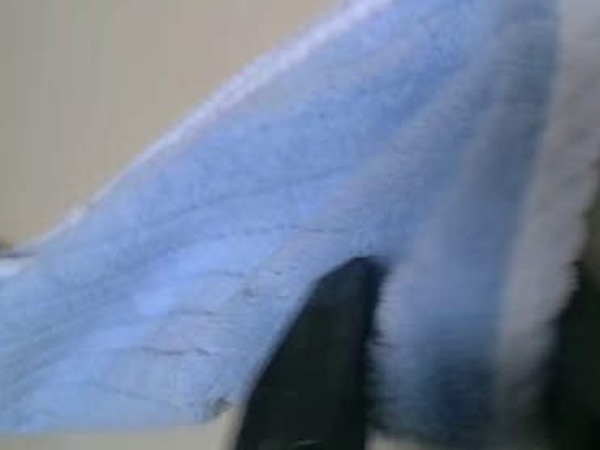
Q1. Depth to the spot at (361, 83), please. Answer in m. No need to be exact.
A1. Close to 0.14 meters.

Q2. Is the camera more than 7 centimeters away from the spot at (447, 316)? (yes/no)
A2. yes

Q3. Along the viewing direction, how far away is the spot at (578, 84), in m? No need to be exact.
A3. 0.11 meters from the camera.

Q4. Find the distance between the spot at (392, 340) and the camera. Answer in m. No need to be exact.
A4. Estimated at 0.12 meters.

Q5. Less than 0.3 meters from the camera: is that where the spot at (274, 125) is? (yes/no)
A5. yes

